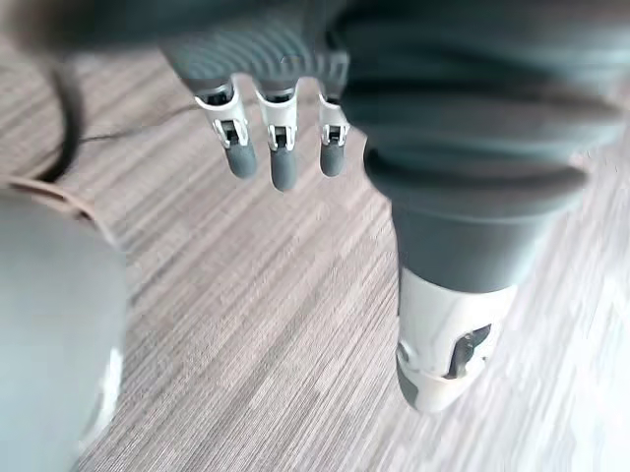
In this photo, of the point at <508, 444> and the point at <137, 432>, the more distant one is the point at <508, 444>.
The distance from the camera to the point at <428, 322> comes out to 7.4 cm.
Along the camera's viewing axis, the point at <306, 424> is 59.9 cm out.
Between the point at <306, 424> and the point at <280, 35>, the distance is 66.3 cm.
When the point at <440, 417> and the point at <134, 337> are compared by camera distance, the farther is the point at <440, 417>.
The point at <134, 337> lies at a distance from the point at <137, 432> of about 14.3 cm.
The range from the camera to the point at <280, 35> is 9.3 cm.
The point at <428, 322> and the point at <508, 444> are 112.7 cm apart.
